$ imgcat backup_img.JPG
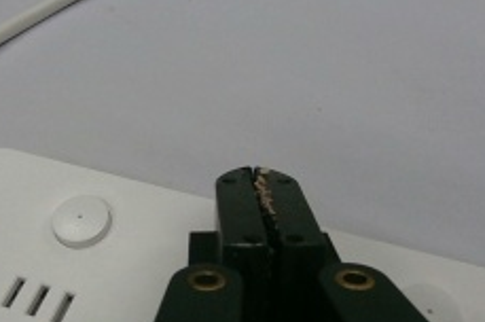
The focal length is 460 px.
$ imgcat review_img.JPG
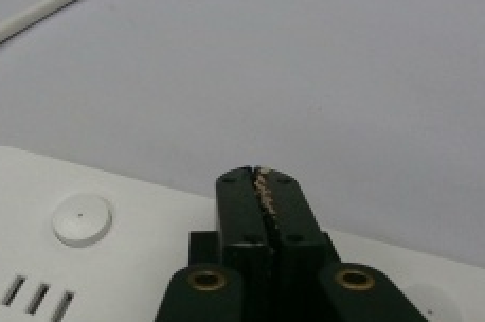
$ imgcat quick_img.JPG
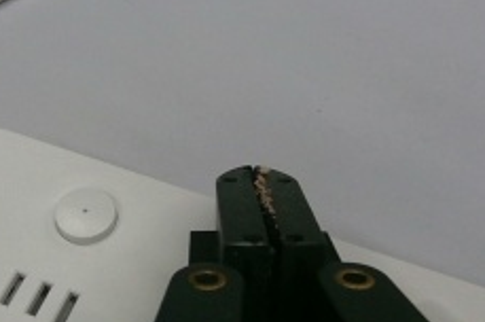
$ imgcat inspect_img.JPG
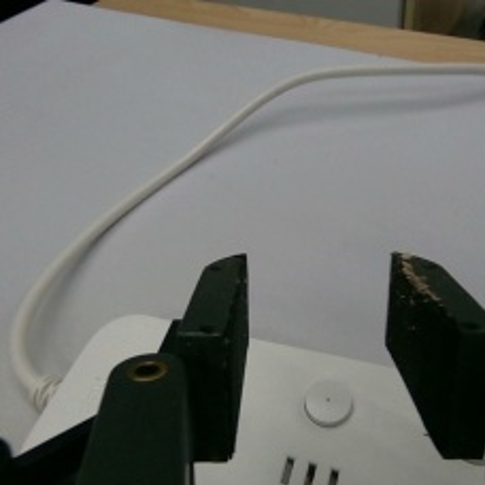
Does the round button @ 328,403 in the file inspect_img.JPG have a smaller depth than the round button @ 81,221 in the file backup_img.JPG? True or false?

False

